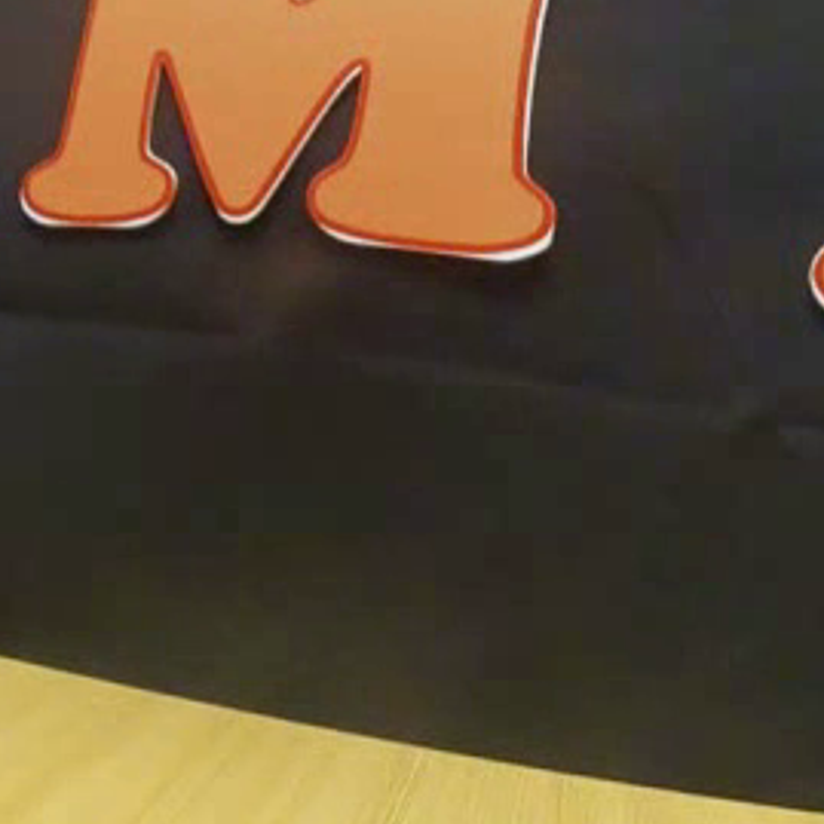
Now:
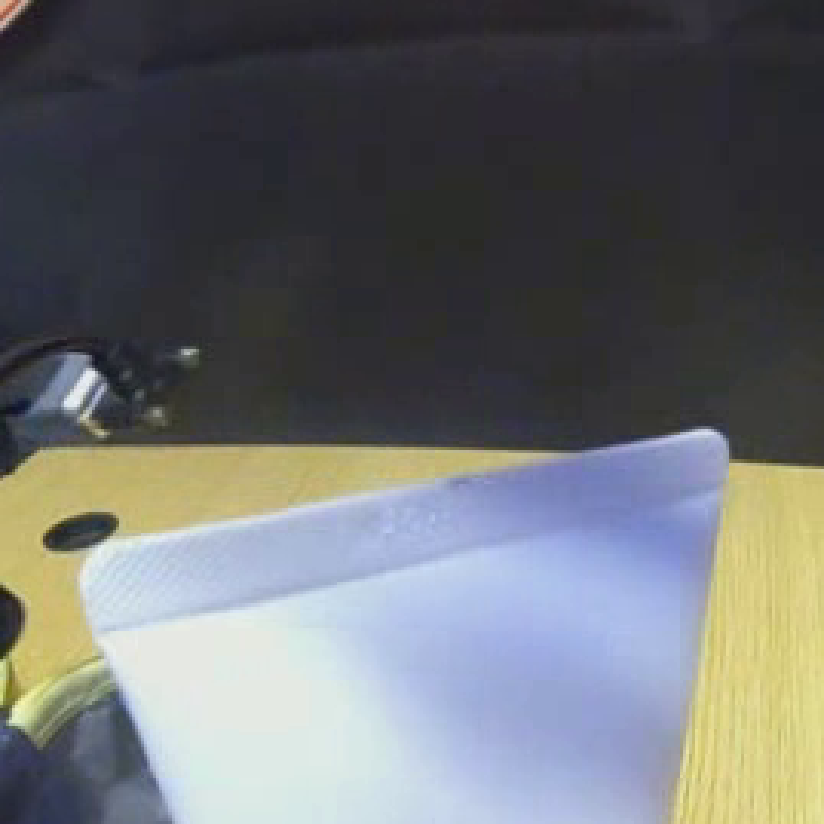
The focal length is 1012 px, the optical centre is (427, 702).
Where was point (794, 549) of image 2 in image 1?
[250, 789]
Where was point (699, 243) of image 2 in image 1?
[240, 519]
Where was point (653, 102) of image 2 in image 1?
[218, 394]
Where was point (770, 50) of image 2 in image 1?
[314, 355]
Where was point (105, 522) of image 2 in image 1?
out of view
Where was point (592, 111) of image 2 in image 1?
[171, 397]
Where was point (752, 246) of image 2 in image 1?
[280, 526]
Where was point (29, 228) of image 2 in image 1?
out of view
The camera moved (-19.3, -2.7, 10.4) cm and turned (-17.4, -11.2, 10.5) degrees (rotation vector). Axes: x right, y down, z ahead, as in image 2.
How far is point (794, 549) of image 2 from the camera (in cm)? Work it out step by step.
In image 1: (250, 789)
Lens distortion: too large to triangulate
Depth by eye ≈ 52.3 cm
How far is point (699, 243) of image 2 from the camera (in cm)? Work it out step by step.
In image 1: (240, 519)
Lens distortion: too large to triangulate
Depth by eye ≈ 49.6 cm
